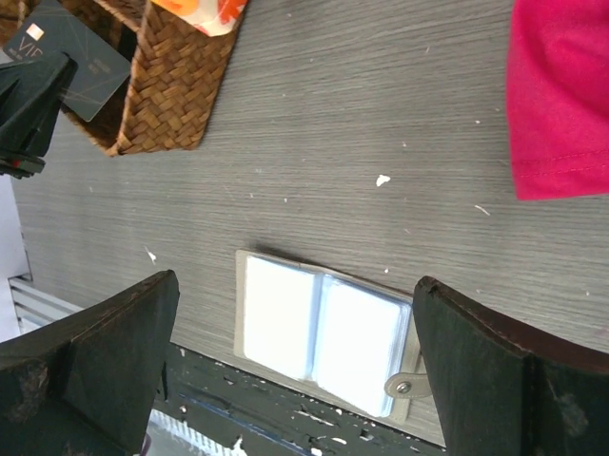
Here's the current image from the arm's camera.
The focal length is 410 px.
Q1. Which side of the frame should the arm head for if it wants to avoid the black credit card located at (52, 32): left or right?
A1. Right

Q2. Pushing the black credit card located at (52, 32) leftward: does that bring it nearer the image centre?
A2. No

